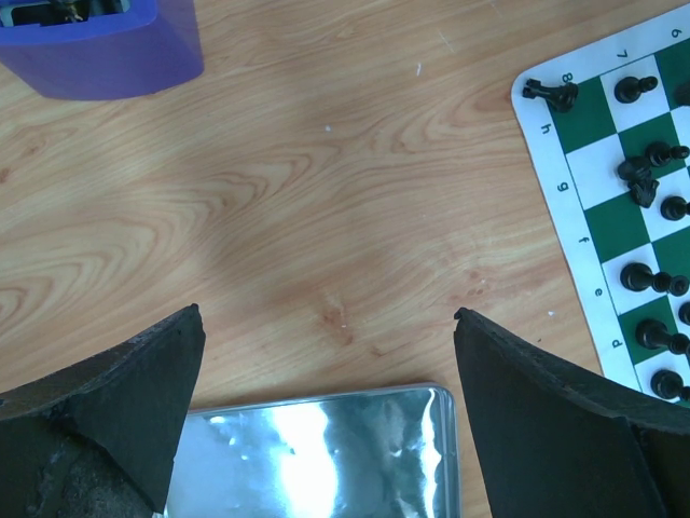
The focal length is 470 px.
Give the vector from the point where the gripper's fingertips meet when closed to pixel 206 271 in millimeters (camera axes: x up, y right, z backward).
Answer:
(11, -78, -129)

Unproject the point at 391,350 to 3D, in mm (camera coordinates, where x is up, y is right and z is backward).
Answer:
(-58, 29, -295)

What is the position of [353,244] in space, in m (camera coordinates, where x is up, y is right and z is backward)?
(0.009, 0.005, -0.285)

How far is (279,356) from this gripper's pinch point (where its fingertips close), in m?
0.150

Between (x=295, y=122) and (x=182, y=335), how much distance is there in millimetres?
180

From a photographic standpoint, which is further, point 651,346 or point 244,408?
point 651,346

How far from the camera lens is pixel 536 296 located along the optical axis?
302 mm

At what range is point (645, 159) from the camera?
0.945 ft

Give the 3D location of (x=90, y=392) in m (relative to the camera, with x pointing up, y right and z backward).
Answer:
(-0.023, -0.044, -0.079)

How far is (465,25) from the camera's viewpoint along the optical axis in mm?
278

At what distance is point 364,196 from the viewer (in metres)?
0.283

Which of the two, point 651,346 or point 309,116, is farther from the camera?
point 651,346

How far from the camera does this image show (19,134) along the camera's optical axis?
25.8cm

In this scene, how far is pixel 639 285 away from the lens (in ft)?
0.968

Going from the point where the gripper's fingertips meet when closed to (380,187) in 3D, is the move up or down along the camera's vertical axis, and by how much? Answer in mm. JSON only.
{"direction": "up", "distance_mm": 62}

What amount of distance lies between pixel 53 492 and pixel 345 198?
231 millimetres

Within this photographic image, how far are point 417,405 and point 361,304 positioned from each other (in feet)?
0.244

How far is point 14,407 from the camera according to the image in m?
0.070

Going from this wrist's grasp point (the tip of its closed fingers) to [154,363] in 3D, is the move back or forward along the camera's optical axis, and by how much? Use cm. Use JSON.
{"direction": "back", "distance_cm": 4.4}

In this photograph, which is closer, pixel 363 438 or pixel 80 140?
pixel 80 140

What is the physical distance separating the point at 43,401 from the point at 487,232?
0.862 ft

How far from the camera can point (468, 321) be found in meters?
0.138

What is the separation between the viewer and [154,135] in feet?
0.872

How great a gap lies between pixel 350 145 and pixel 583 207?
0.152 metres

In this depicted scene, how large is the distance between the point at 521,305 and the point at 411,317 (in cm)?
7.2
